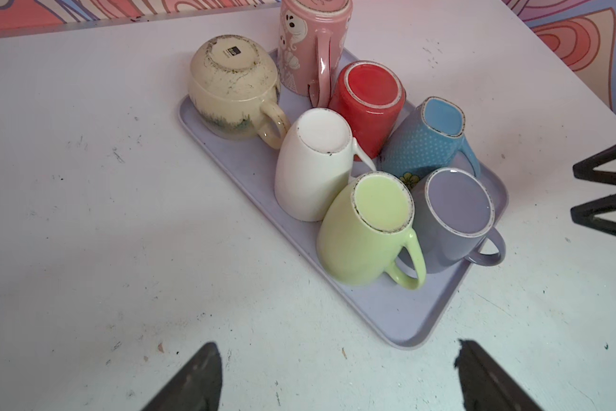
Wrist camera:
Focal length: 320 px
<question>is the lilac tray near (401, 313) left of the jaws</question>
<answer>nope</answer>
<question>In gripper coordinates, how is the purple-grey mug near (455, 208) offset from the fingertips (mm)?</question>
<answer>right by 116 mm / down by 73 mm / forward by 203 mm</answer>
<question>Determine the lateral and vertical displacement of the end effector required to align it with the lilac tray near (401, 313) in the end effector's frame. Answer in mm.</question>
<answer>right by 68 mm / down by 177 mm</answer>
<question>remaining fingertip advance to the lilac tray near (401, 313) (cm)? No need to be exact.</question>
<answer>18 cm</answer>
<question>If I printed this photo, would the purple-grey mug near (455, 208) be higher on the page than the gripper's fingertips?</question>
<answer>yep</answer>
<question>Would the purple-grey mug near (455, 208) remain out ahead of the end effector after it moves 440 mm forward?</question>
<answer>nope</answer>
